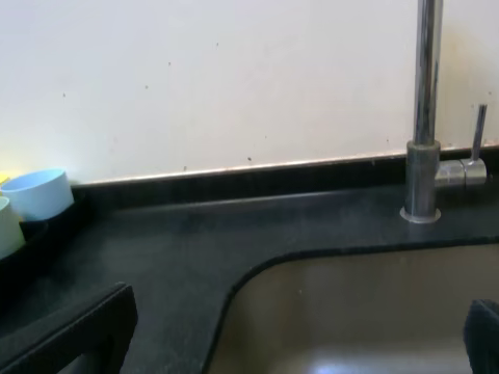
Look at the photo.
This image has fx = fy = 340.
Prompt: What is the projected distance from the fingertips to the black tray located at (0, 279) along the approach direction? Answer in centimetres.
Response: It's 18.9 cm.

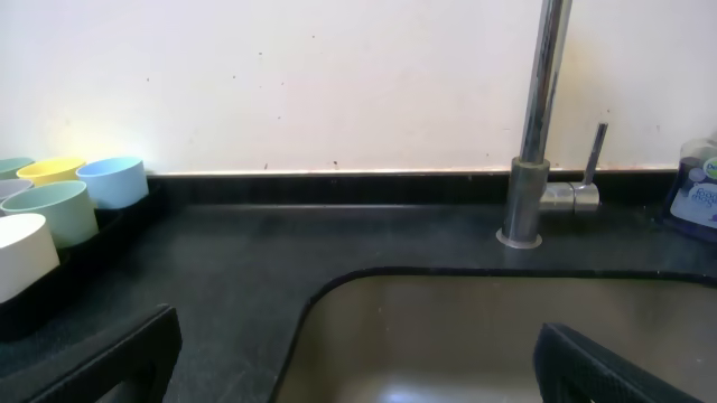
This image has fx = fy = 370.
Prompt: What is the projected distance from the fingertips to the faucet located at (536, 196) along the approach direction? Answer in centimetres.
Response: It's 27.3 cm.

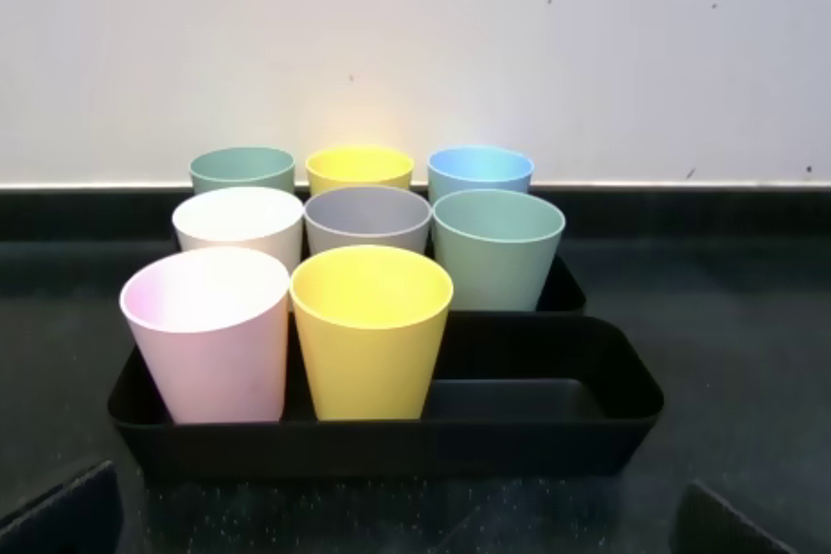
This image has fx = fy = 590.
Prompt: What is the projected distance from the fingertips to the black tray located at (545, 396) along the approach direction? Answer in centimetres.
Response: It's 21.5 cm.

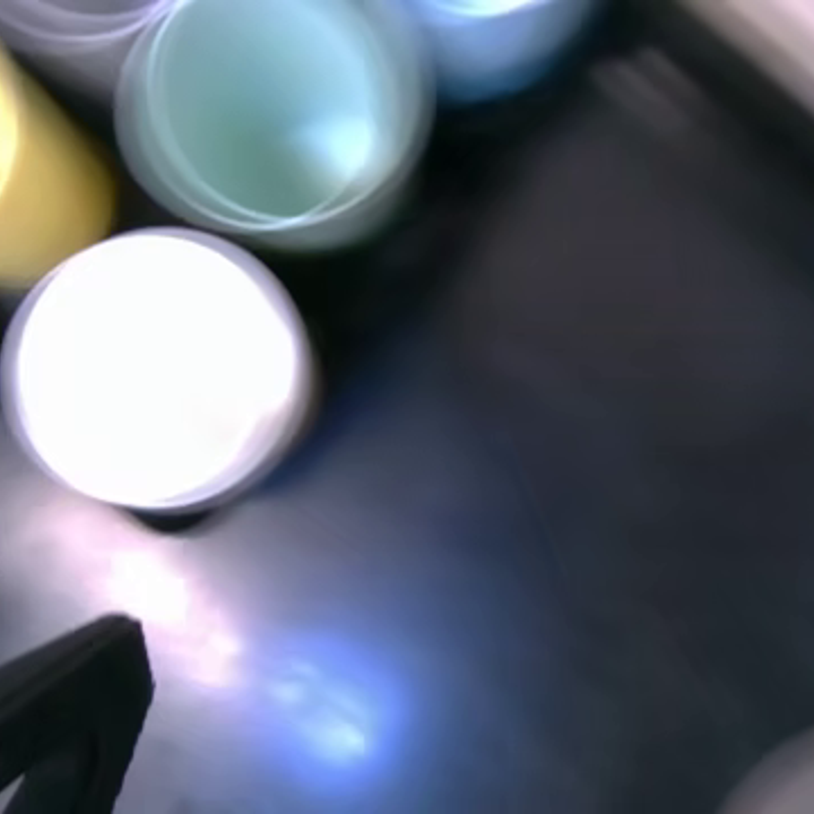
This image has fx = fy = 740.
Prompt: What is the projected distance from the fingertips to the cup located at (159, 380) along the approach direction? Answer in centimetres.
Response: It's 11.3 cm.

